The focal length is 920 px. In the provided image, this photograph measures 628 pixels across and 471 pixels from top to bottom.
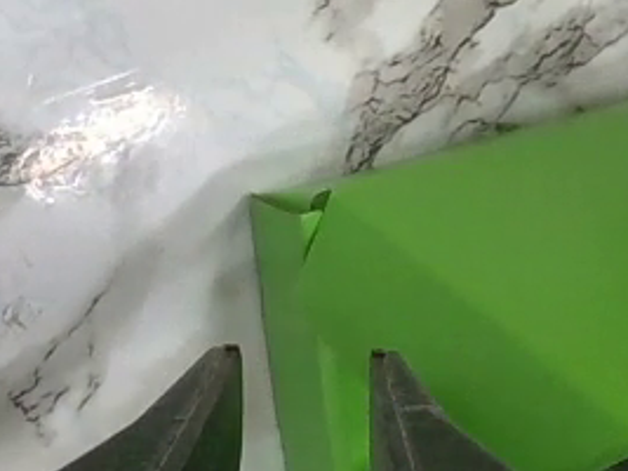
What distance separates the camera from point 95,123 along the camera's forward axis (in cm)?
17.8

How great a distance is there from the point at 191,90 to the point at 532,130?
0.265 ft

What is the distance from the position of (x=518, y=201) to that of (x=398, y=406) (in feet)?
0.265

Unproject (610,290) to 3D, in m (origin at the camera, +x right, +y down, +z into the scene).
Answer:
(0.051, 0.009, 0.156)

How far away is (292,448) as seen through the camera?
0.211 metres

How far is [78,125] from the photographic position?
176 mm

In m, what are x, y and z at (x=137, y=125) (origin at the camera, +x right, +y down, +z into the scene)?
(-0.034, -0.021, 0.182)

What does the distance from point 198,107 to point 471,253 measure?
6.4cm

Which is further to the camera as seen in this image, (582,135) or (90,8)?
(582,135)

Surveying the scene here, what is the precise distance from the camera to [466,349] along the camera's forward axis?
15.2cm

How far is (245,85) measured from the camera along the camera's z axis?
0.634 ft

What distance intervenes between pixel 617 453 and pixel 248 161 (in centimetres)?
10.1

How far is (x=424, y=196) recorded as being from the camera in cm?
18.3

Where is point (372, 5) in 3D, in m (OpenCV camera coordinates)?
(0.013, -0.051, 0.207)

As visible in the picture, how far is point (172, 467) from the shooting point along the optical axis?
9.4cm

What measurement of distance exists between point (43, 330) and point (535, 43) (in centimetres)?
14.1

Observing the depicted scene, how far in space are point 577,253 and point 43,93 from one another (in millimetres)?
102

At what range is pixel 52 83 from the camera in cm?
17.2

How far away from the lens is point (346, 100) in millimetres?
208
